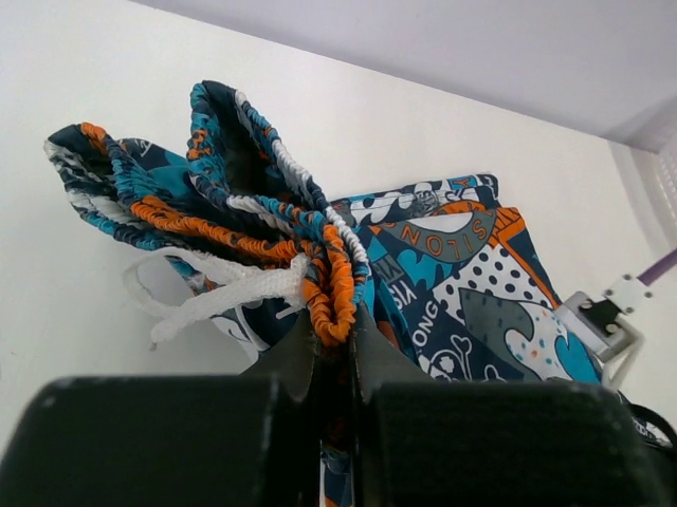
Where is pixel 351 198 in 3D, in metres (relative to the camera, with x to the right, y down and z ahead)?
(0.018, -0.053, 0.415)

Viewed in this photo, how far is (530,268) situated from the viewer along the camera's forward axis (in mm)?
435

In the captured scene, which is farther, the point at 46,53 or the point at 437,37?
the point at 437,37

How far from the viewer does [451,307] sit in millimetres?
388

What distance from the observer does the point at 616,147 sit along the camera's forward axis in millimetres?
614

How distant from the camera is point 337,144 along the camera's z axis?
44.8 cm

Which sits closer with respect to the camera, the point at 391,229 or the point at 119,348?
the point at 119,348

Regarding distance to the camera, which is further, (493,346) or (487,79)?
(487,79)

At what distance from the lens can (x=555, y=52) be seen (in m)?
0.48

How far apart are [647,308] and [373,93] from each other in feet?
1.33

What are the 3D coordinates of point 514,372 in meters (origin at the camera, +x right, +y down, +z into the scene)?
(0.157, 0.104, 0.361)

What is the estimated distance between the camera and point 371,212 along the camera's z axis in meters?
0.41

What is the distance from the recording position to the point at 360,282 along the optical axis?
135mm

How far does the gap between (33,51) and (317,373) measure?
44.7 cm

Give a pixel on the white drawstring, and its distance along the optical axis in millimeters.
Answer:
[217, 299], 147 millimeters

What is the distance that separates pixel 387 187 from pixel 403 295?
0.407 ft

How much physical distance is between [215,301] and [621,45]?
0.55m

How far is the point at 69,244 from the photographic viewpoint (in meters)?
0.32
